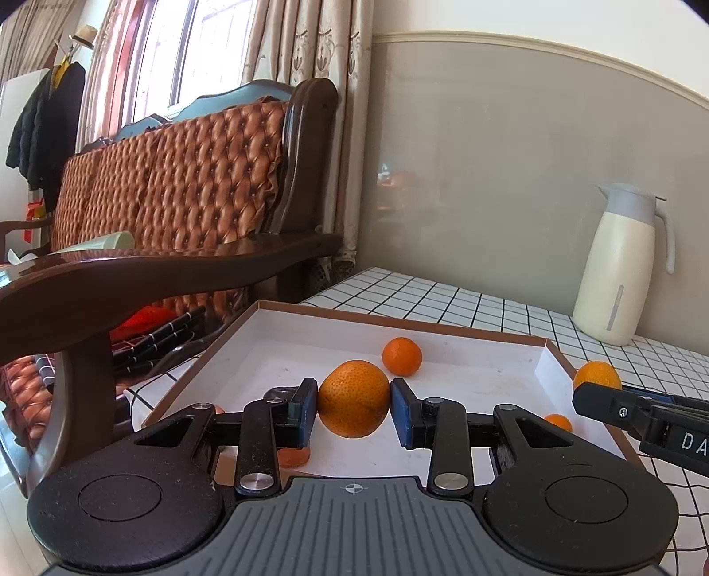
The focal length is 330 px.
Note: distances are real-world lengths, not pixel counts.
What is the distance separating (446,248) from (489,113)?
30.5 centimetres

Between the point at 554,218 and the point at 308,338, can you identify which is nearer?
the point at 308,338

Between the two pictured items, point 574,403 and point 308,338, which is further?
point 308,338

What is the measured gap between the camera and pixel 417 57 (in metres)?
0.56

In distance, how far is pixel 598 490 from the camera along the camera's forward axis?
4.7 centimetres

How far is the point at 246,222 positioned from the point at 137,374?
1.100 feet

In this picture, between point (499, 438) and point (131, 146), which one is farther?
point (131, 146)

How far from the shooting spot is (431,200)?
65.3cm

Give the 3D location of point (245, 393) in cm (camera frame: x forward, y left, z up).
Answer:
(26.9, 9.4, -7.6)

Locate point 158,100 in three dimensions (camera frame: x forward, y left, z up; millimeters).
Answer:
(1207, 982, 1033)

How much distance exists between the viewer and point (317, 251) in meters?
0.61

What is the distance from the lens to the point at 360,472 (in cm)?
20.5

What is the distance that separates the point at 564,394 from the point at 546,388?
1.44 inches

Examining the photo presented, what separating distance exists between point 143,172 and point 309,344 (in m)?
0.82

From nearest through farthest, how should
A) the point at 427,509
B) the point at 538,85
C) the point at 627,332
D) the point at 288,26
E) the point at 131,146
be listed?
the point at 427,509, the point at 627,332, the point at 538,85, the point at 288,26, the point at 131,146

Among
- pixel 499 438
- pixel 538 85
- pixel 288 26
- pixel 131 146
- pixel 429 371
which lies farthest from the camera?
pixel 131 146

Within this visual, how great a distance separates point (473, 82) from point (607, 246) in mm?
417

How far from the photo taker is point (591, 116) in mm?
447

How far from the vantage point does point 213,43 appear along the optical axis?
0.93m

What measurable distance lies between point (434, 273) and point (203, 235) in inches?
19.44

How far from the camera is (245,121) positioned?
593 millimetres

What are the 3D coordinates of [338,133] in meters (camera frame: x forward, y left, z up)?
(0.641, 0.033, 0.369)

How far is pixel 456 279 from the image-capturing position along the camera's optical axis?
67.3cm
